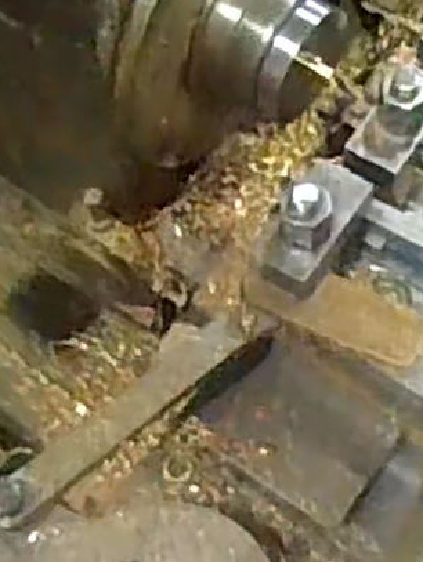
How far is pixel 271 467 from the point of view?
437 mm

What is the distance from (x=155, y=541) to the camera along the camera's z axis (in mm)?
418

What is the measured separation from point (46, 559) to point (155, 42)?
217 mm

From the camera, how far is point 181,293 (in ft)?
1.777

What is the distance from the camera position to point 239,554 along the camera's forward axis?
1.350ft

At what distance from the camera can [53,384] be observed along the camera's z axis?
0.641 meters

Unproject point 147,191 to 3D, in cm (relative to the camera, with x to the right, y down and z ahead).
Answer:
(-3.2, -4.6, 53.1)

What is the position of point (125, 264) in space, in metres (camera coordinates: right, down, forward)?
(-0.044, -0.008, 0.535)

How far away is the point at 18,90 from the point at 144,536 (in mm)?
215

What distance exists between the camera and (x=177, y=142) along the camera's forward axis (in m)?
0.498

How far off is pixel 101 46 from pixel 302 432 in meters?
0.182

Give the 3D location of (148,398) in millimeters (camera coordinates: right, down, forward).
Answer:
(-27, 51, 440)

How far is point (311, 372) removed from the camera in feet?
1.490

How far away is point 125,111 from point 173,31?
3.9 centimetres

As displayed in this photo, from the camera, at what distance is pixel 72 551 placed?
0.420m

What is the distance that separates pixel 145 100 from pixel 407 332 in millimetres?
149

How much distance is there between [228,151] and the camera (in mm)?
576
